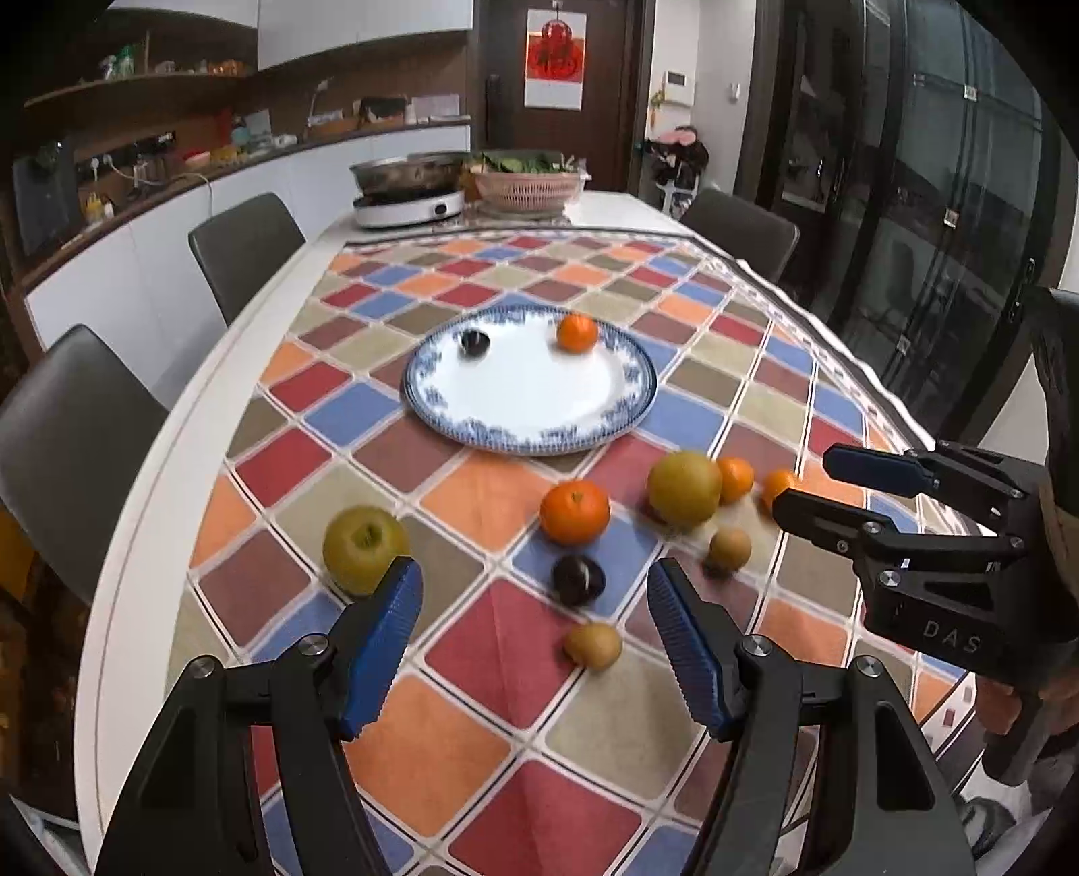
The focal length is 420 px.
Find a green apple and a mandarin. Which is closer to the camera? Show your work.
Green apple: pixel (365, 550), depth: about 19.2 cm
Mandarin: pixel (577, 333), depth: about 37.0 cm
Depths: 19.2 < 37.0
Answer: green apple
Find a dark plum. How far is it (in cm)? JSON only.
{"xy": [473, 341], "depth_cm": 36.6}
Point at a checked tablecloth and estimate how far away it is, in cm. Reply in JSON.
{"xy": [486, 681], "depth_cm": 18.6}
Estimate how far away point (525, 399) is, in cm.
33.5
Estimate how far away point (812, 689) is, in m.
0.064
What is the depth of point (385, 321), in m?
0.434
